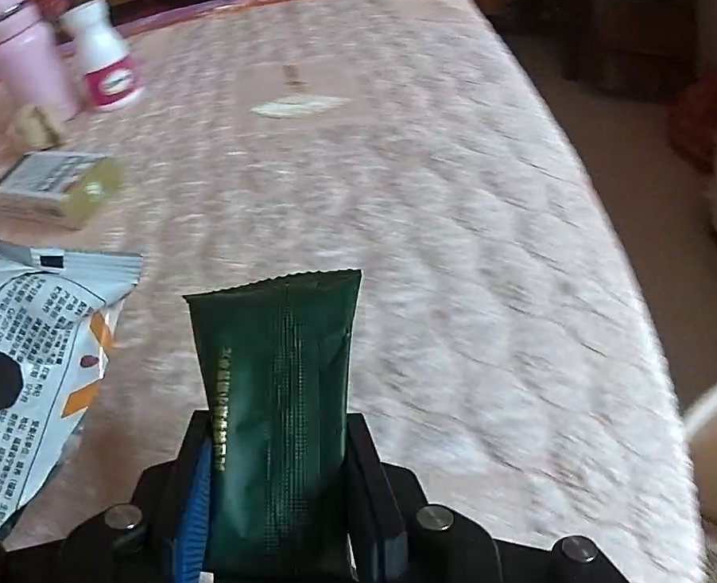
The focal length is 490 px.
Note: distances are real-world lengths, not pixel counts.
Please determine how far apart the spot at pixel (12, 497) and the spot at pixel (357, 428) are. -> 11.4 cm
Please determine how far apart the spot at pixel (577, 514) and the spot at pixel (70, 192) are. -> 31.6 cm
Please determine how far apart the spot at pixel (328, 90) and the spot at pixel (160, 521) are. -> 35.2 cm
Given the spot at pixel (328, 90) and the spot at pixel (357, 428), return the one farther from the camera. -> the spot at pixel (328, 90)
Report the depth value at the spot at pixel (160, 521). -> 7.2 cm
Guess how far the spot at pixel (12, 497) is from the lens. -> 11.7 cm
